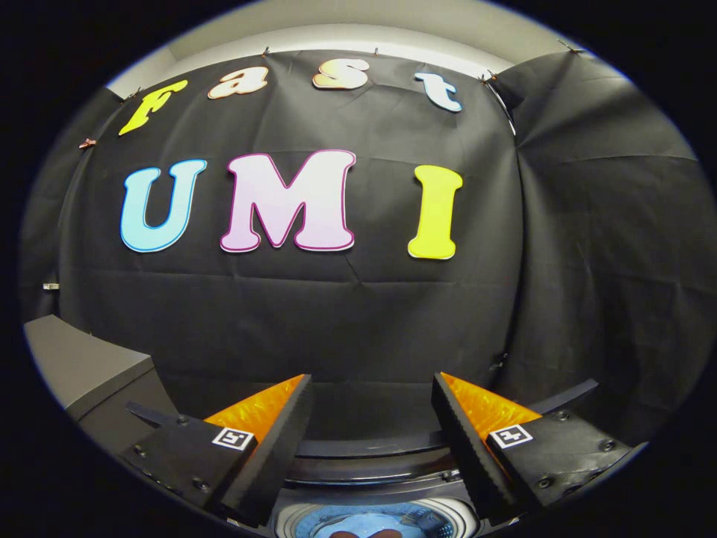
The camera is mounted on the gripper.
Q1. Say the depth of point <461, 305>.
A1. Looks like 55.0 cm.

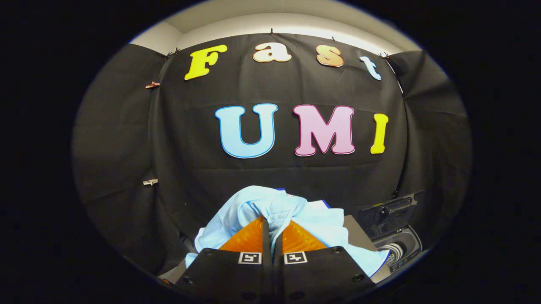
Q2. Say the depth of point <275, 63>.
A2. Looks like 58.2 cm.

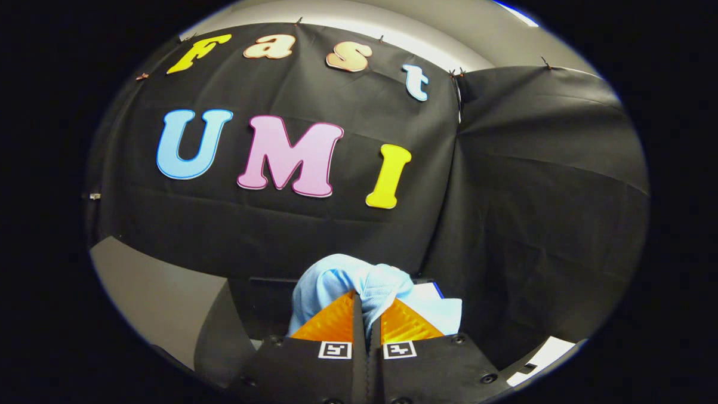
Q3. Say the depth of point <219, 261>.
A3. Looks like 58.0 cm.

